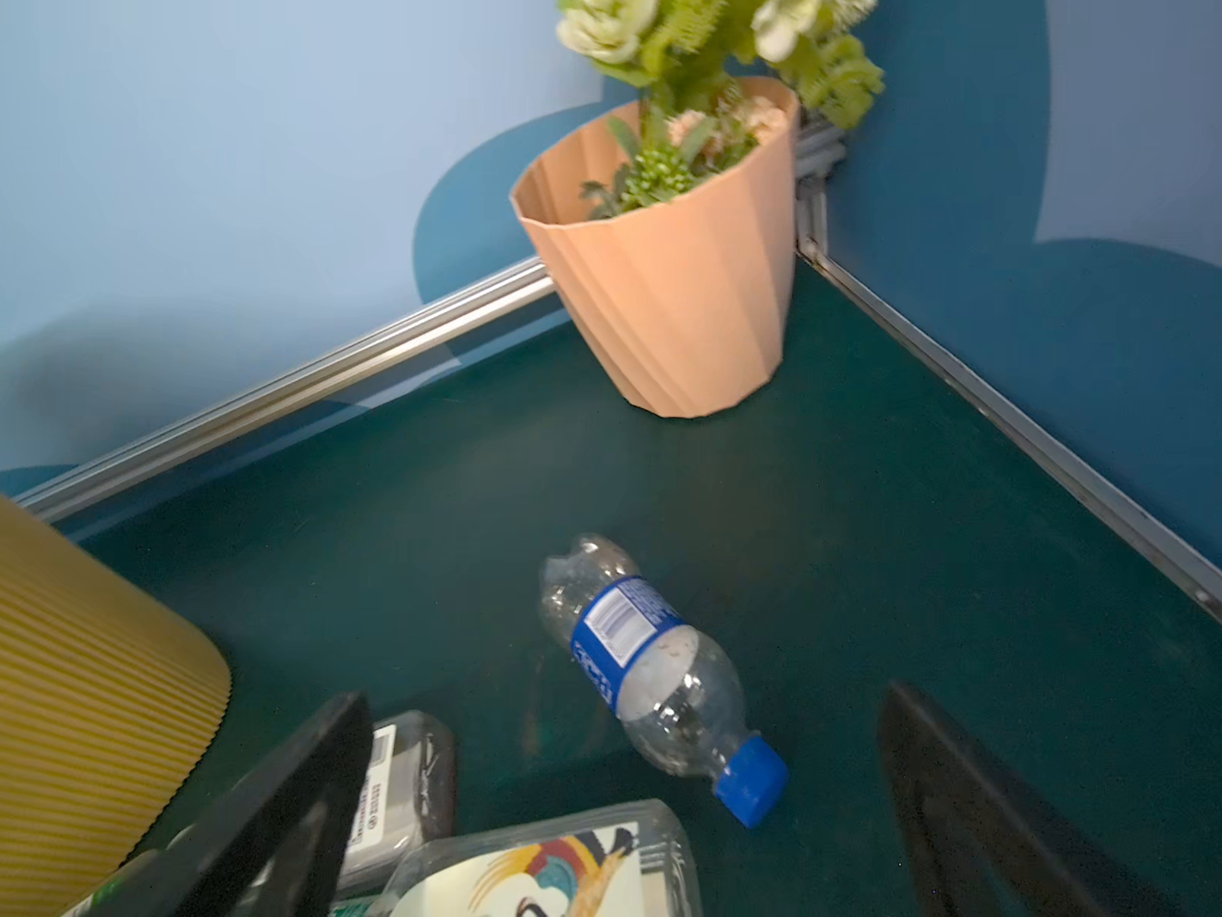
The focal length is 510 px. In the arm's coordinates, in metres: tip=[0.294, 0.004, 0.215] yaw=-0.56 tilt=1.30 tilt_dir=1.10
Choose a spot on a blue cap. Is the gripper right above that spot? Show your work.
Blue cap: at (752, 781)
Going straight down, the gripper lands at: (752, 881)
Offset right in the image ~ 0.012 m
Offset up in the image ~ 0.025 m
Image right, in the arm's axes = (cos(yaw), sin(yaw)) = (cos(-0.56), sin(-0.56)) = (0.847, -0.531)
Image up, in the arm's axes = (-sin(yaw), cos(yaw)) = (0.531, 0.847)
Move = offset right * image right + offset up * image up = 0.012 * (0.847, -0.531) + 0.025 * (0.531, 0.847) = (0.023, 0.015) m
New position = tip + move = (0.294, 0.004) + (0.023, 0.015) = (0.317, 0.019) m
Length of the move = sqrt(0.023**2 + 0.015**2) = 0.027 m
Lined up (within 0.02 m)? 0.027 >= 0.02, so no
